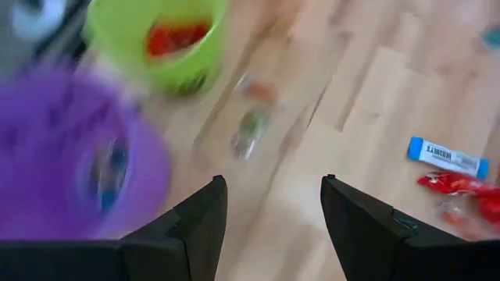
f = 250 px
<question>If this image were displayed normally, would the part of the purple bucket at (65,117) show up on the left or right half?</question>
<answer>left</answer>
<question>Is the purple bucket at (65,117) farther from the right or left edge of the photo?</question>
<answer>right</answer>
